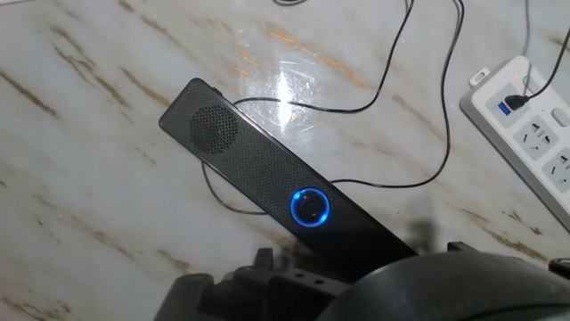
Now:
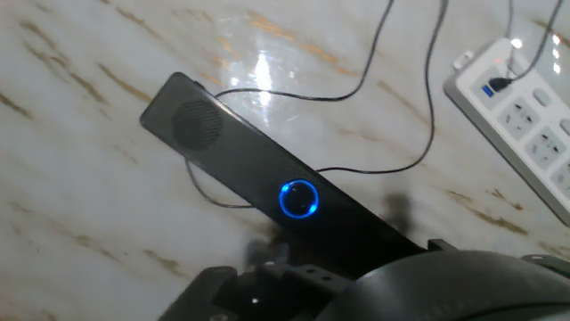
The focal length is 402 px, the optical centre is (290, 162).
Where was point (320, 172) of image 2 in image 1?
[332, 183]
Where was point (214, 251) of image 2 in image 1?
[224, 257]
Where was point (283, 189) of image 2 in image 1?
[295, 197]
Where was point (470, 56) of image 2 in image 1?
[487, 73]
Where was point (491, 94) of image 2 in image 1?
[507, 112]
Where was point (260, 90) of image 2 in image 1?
[276, 100]
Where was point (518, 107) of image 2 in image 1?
[536, 126]
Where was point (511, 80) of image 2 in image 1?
[528, 98]
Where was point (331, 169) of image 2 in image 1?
[344, 181]
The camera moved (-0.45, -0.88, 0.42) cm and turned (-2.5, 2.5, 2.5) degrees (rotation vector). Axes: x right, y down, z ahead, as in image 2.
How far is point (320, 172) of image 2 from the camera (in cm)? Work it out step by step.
In image 1: (332, 183)
Lens distortion: small
With the camera's turn undone = (332, 183) rotated by (2.5, -2.5, -2.5) degrees = (315, 164)
Parallax in y = 164 - 172 = -8 px, too small to triangulate
Depth: about 42.6 cm
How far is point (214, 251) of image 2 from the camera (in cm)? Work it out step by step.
In image 1: (224, 257)
Lens distortion: small
With the camera's turn undone = (224, 257) rotated by (2.5, -2.5, -2.5) degrees = (210, 242)
Parallax in y = 242 - 251 = -9 px, too small to triangulate
Depth: about 42.5 cm
